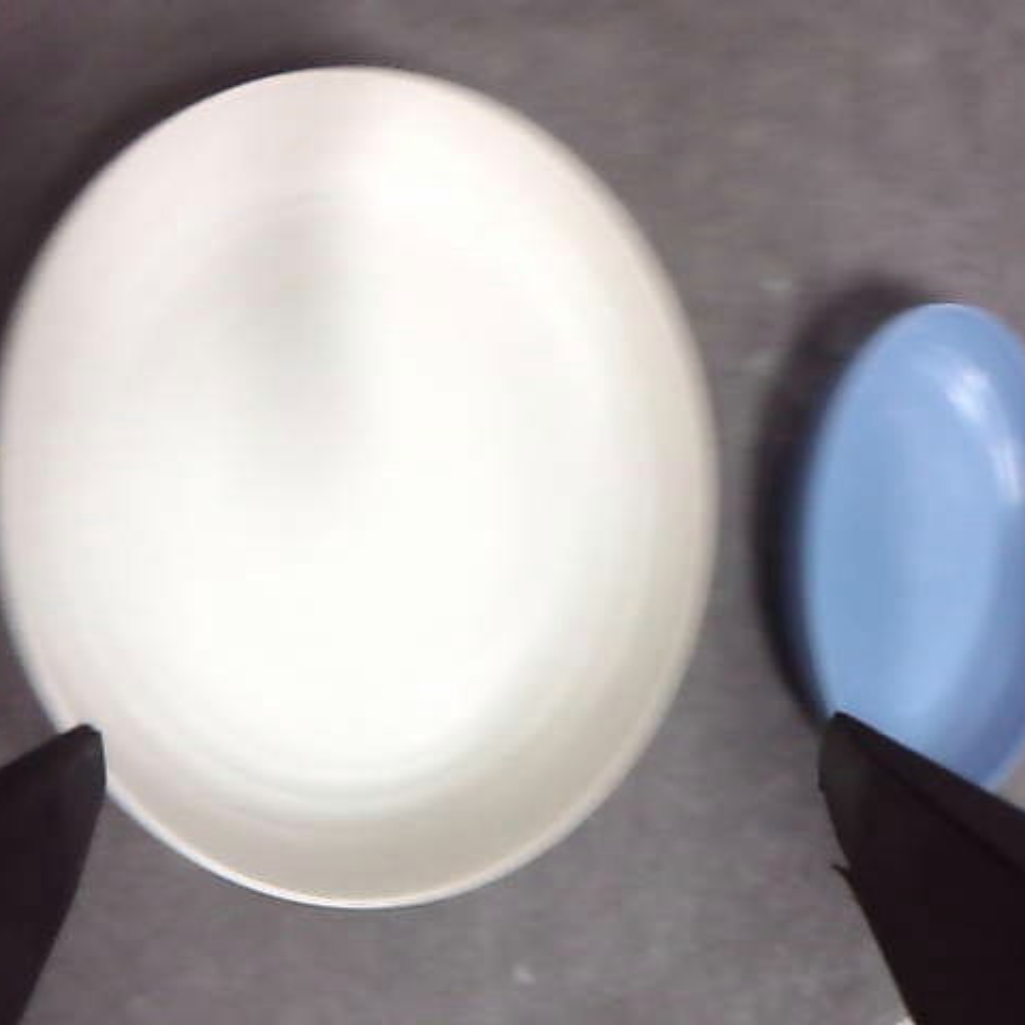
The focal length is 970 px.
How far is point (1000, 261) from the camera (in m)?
0.455
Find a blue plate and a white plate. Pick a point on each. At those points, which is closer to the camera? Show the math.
Blue plate: pixel (936, 534), depth ≈ 41.4 cm
White plate: pixel (357, 481), depth ≈ 25.6 cm
Depths: 25.6 < 41.4
Answer: white plate
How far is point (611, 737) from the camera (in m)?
0.288
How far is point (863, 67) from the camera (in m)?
0.389
